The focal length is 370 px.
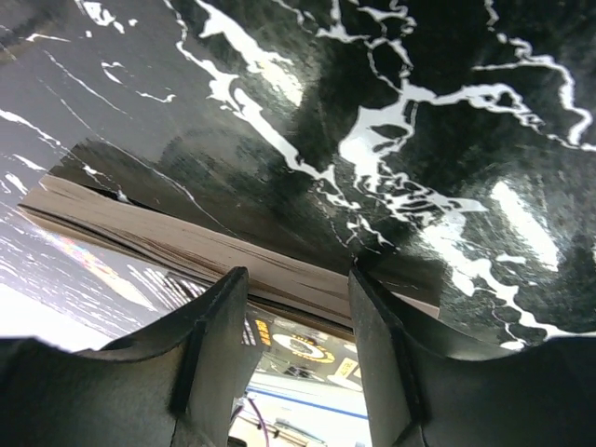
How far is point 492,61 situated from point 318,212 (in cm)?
7.0

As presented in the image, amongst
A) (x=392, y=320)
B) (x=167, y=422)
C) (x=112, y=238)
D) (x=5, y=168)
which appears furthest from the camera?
(x=5, y=168)

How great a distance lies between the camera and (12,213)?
0.267 meters

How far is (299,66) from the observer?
81 mm

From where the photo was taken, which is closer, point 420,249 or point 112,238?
point 420,249

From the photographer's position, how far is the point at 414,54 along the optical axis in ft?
0.227

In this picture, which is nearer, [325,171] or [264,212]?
[325,171]

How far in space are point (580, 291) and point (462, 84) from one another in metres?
0.080

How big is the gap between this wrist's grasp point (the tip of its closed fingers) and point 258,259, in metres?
0.021

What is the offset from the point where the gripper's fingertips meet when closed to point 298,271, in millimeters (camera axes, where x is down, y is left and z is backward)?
(0, 0, -8)

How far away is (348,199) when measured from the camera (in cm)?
11.2

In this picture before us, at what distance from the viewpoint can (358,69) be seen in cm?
7.6

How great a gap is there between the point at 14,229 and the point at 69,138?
219 millimetres

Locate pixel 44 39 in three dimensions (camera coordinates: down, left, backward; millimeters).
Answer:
(-54, 74, -103)

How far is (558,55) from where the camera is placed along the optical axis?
61 mm

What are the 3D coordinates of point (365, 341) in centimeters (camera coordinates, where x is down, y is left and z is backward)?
(3.6, -2.0, -11.5)

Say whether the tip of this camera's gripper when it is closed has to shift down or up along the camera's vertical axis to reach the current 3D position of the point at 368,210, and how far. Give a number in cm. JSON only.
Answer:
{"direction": "up", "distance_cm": 2.4}

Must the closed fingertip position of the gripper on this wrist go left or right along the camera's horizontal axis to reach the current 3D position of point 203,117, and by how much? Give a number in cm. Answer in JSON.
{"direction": "left", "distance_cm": 2.7}

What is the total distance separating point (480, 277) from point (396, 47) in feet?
0.274

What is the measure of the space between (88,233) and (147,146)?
69mm

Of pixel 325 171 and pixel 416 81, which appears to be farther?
pixel 325 171

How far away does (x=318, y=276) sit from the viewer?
0.156m

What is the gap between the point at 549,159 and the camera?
0.077 m

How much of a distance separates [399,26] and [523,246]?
7.0 cm

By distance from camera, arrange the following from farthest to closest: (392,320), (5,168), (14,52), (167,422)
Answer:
(5,168), (14,52), (392,320), (167,422)

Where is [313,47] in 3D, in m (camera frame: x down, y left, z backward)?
(-0.038, -0.002, -0.076)

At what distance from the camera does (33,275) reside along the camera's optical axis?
467 millimetres
